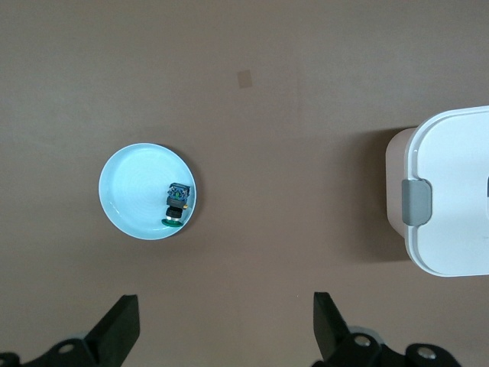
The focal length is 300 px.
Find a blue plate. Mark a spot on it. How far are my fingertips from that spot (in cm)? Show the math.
Where the fingertips would meet: pixel (228, 298), depth ≈ 16.4 cm
Blue plate: pixel (138, 175), depth ≈ 56.5 cm
Ahead = object depth - fingertip depth = 56.5 - 16.4 = 40.1 cm
Right of the fingertips ≈ -19.7 cm
Down from the fingertips ≈ -8.4 cm
Straight-line distance = sqrt(ahead^2 + right^2 + down^2) = sqrt(40.1^2 + (-19.7)^2 + (-8.4)^2) = 45.5 cm
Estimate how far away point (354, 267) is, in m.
0.58
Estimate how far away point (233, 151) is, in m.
0.55
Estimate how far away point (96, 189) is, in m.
0.58
